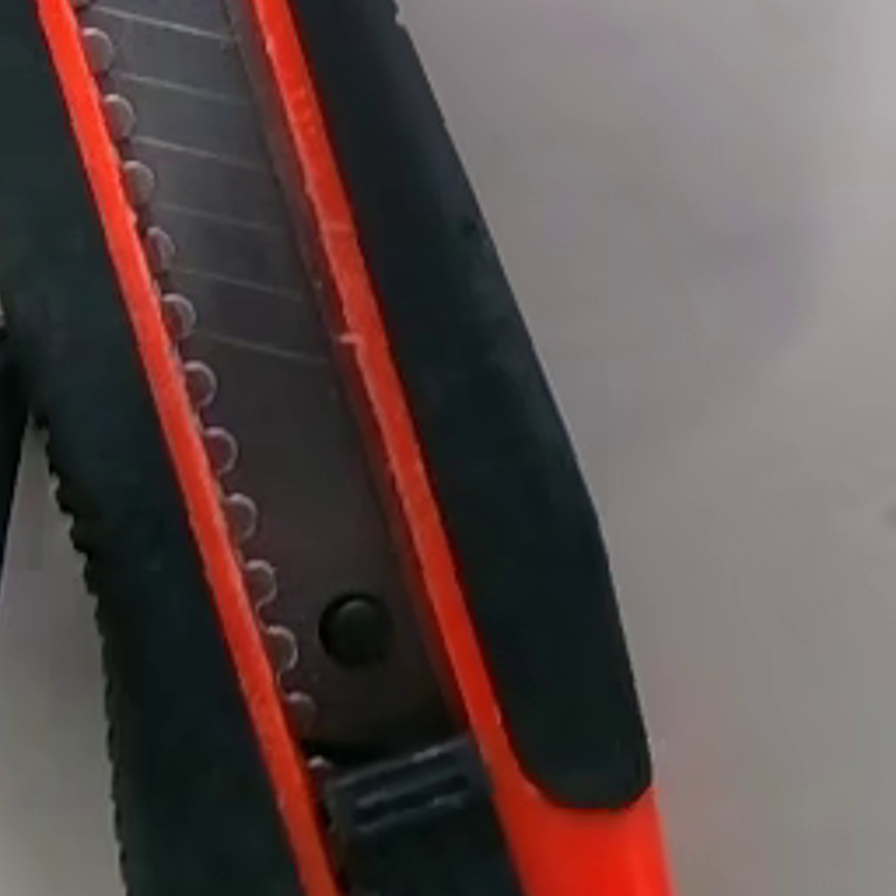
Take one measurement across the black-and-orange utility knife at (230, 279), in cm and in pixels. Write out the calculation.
Real size ≈ 3.1 cm
Edges: (13, 329), (481, 223)
Apparent size = √((481 − 13)² + (329 − 223)²) = 480 px
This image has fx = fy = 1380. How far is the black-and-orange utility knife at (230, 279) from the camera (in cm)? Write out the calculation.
Distance = focal length × real size / apparent size = 1380 × 3.1 / 480 = 8.9 cm
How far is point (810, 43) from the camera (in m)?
0.114
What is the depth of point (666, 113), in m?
0.112
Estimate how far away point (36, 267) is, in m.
0.087
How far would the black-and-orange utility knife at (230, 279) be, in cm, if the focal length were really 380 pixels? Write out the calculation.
Distance = focal length × real size / apparent size = 380 × 3.1 / 480 = 2.5 cm
